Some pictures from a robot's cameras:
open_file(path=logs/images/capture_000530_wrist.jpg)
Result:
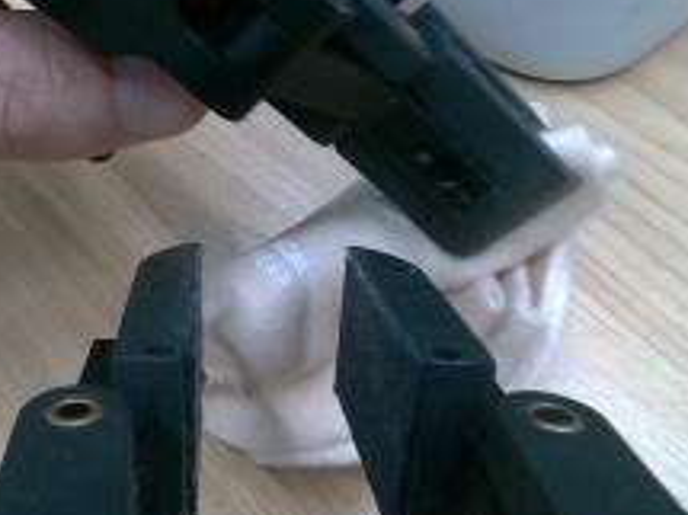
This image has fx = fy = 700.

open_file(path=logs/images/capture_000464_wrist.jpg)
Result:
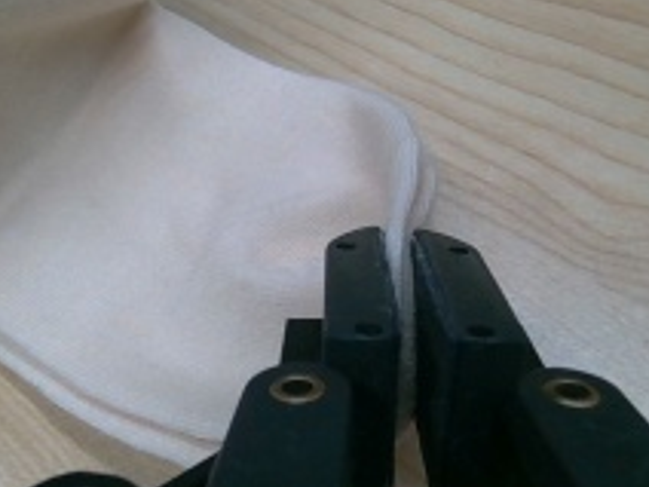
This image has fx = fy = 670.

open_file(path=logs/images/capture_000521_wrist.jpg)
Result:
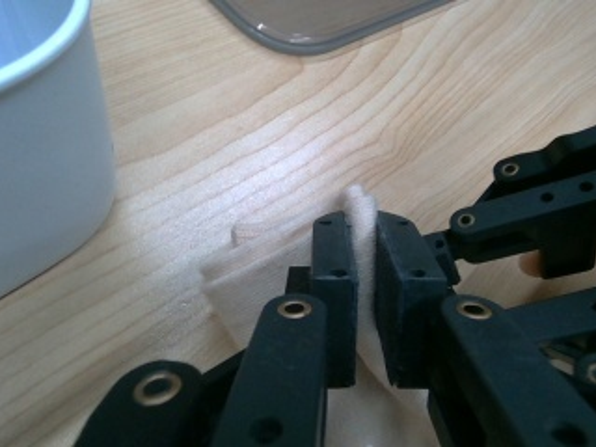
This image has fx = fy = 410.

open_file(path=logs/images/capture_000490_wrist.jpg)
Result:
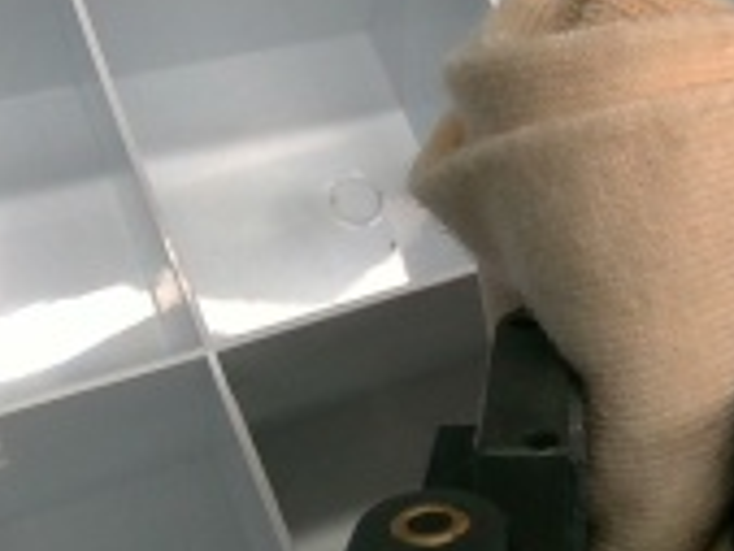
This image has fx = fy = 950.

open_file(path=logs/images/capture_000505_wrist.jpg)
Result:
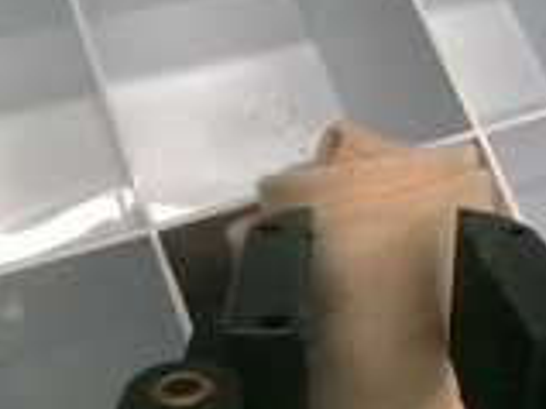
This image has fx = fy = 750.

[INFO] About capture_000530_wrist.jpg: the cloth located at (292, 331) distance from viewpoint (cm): 10.3
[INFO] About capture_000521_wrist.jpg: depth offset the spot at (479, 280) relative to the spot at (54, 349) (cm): 4.7
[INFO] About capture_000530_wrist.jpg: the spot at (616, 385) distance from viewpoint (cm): 15.5
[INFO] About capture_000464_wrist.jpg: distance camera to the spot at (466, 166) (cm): 14.2
